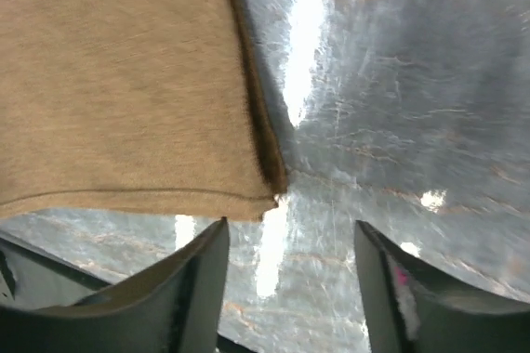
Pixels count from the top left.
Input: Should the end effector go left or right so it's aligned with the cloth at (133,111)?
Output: left
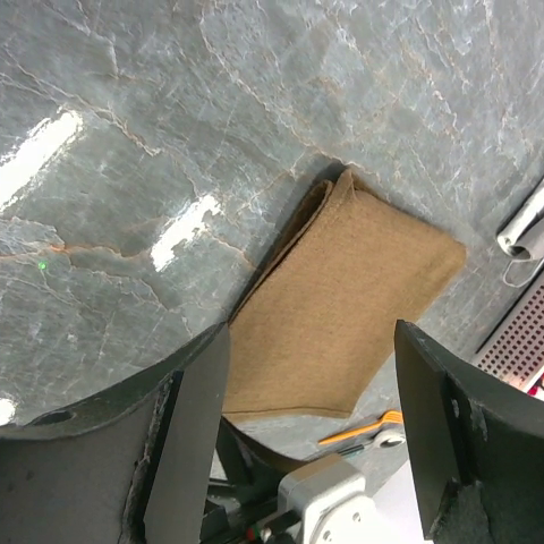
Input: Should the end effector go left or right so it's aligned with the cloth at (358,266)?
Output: right
